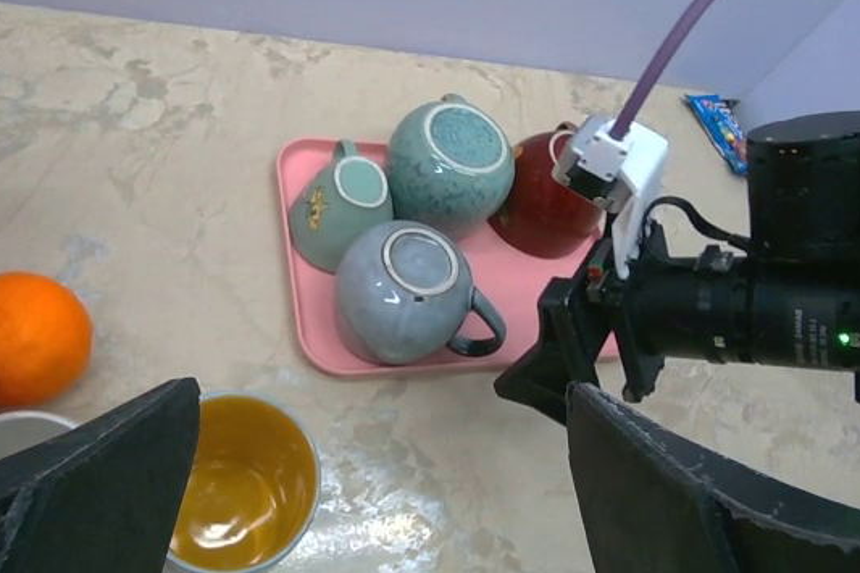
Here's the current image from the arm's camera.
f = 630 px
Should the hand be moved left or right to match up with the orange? left
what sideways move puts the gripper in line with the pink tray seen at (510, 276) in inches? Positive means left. -3.7
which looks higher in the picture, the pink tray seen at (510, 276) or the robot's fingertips the pink tray seen at (510, 276)
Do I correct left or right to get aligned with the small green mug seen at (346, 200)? left
